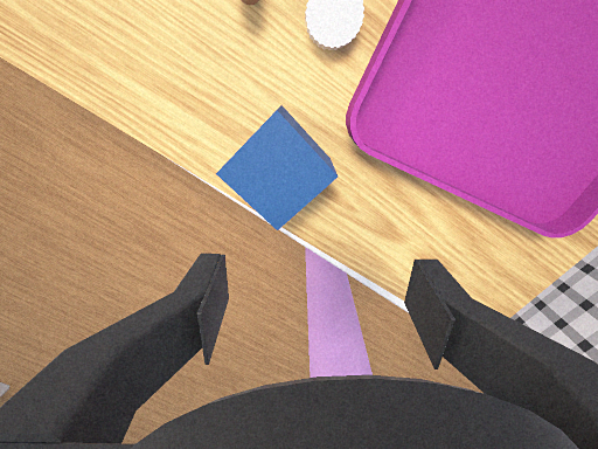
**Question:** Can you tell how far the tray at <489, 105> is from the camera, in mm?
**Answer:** 232 millimeters

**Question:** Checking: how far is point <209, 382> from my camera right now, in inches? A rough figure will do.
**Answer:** 64 inches

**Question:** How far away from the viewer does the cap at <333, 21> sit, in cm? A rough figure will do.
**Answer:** 20 centimeters

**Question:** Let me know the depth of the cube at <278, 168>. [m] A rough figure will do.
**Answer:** 0.20 meters

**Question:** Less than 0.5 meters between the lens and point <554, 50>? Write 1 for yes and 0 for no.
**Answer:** 1

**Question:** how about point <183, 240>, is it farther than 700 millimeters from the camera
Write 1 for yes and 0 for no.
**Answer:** 1

